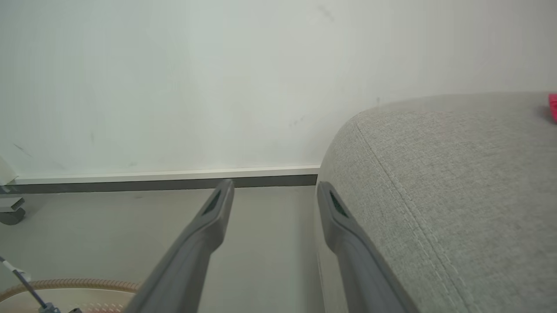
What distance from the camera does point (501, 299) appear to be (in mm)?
87

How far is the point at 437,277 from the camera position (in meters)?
0.11

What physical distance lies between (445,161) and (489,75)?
0.50m

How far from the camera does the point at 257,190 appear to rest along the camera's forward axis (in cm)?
64.9

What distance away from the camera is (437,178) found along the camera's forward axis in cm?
14.6

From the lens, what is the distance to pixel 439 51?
1.382ft

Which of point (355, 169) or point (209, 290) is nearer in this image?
point (355, 169)

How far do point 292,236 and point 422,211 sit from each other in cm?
40.2

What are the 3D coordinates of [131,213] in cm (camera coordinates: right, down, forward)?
(-42.6, 11.6, 60.7)

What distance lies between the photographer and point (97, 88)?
49.3cm

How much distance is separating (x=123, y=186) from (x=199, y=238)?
75.6 cm

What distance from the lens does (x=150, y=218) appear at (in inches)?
23.09

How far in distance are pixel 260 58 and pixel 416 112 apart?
344 mm

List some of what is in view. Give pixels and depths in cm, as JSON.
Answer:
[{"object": "seat", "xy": [456, 183], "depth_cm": 13.7}]

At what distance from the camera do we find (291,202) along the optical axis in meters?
0.60

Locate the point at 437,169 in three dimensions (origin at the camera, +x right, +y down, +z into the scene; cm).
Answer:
(11.6, -0.3, 15.1)

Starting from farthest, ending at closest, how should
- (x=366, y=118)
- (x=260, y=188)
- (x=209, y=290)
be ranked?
(x=260, y=188)
(x=209, y=290)
(x=366, y=118)

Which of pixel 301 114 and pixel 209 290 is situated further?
pixel 301 114
